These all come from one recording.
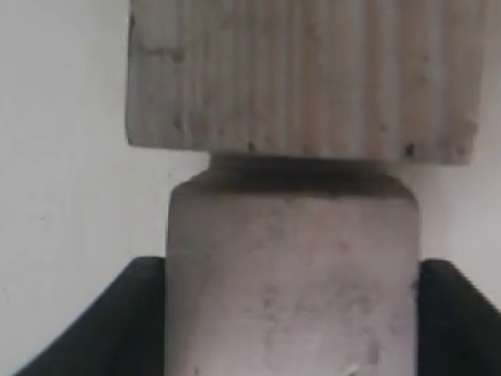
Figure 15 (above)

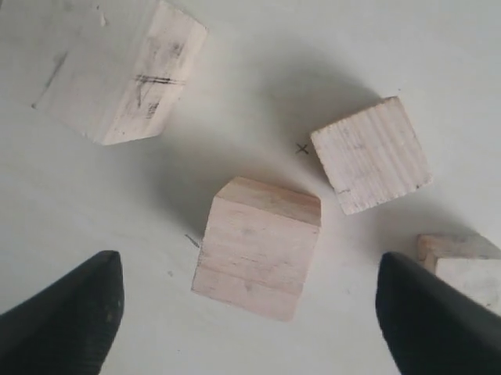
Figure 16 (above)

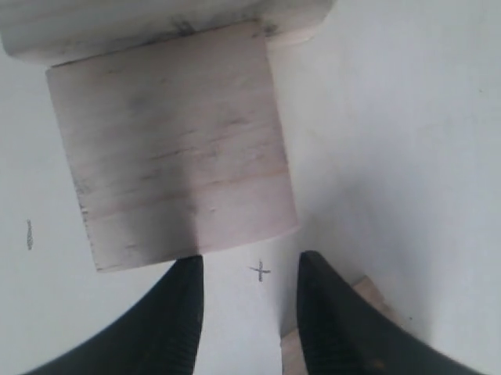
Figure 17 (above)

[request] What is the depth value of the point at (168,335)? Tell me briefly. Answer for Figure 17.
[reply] Approximately 7.5 cm.
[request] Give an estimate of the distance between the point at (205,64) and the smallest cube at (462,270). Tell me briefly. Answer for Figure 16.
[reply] Straight line: 20.1 cm.
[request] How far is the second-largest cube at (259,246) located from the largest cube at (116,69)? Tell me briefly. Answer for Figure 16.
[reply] About 11.7 cm apart.
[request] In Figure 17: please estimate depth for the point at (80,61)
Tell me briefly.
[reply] Approximately 10.1 cm.
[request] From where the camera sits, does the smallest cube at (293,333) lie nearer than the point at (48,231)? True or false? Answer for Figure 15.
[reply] true
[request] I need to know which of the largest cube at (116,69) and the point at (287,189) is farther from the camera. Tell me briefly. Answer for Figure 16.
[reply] Probably the point at (287,189).
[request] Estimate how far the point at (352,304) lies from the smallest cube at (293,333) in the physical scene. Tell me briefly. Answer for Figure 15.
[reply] I'd say 0.9 cm.
